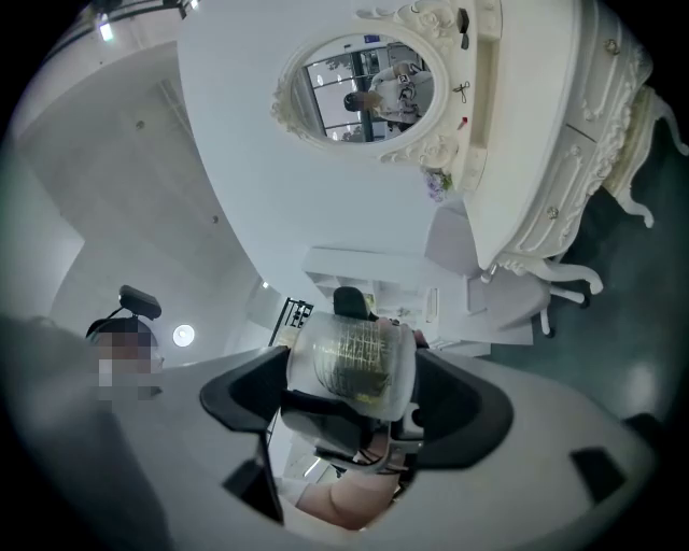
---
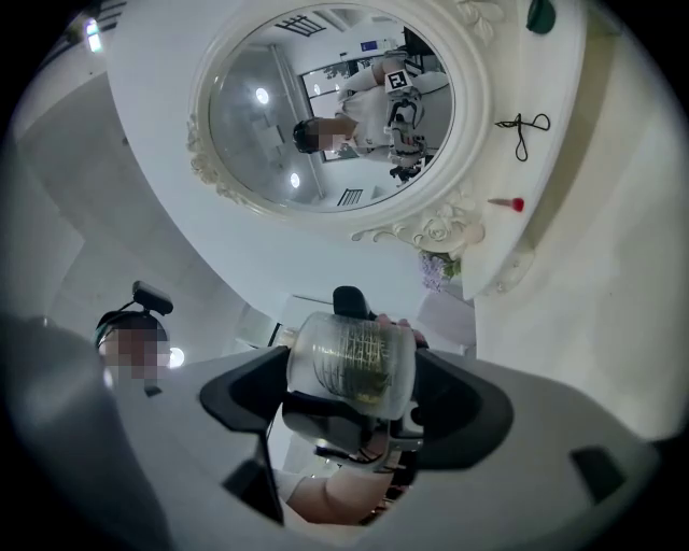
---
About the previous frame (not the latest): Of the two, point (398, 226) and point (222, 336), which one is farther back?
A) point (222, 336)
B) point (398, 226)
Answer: A) point (222, 336)
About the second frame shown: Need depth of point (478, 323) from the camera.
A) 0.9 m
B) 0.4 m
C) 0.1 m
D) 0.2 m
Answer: B) 0.4 m
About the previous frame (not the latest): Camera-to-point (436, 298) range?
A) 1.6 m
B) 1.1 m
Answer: B) 1.1 m
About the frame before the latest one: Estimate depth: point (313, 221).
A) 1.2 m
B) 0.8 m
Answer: A) 1.2 m
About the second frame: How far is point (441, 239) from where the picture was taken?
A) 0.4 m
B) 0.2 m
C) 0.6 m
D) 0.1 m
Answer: A) 0.4 m
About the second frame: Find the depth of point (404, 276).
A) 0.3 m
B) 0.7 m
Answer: B) 0.7 m
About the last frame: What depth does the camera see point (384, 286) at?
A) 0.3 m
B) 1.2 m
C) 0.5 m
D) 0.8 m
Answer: D) 0.8 m
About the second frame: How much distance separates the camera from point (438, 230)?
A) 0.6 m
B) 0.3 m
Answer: B) 0.3 m
